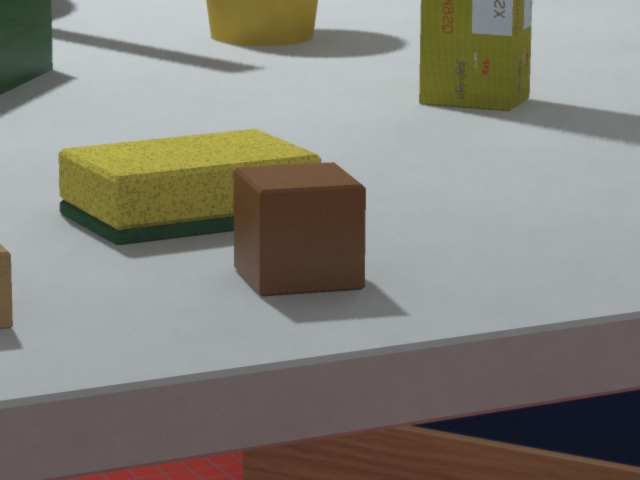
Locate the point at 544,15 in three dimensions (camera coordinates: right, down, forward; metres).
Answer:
(0.139, -0.139, 1.534)

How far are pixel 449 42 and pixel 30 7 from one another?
0.751 ft

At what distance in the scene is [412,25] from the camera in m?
1.49

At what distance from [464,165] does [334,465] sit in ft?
4.56

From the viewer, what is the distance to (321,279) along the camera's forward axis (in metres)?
0.91

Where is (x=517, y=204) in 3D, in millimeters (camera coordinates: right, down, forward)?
(84, -15, 1052)

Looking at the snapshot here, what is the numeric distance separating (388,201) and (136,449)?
10.70 inches

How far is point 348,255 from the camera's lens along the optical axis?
2.999 feet

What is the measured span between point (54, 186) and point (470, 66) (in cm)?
26.2

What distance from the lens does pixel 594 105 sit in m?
1.26

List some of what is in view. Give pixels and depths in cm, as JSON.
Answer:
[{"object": "block", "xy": [299, 228], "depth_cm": 90.6}]

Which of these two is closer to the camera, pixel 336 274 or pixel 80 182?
pixel 336 274

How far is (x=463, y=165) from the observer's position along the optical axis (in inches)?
44.26

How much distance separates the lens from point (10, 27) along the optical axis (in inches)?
50.54

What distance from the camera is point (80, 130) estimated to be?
46.97 inches

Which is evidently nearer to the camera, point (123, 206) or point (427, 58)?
point (123, 206)

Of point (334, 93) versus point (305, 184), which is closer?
point (305, 184)

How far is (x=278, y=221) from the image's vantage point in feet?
2.96
